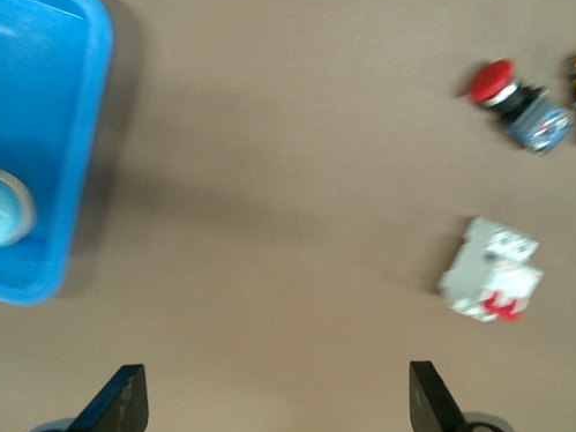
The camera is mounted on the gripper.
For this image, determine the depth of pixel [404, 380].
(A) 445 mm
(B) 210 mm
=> (A)
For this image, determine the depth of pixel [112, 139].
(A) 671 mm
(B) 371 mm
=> (B)
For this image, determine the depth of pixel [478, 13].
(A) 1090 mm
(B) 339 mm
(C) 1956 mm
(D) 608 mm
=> (B)
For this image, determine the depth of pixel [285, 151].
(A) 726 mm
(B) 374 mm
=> (B)
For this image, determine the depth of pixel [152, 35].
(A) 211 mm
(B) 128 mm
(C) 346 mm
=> (C)
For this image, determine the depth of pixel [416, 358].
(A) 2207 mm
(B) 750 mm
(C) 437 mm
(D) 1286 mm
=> (C)
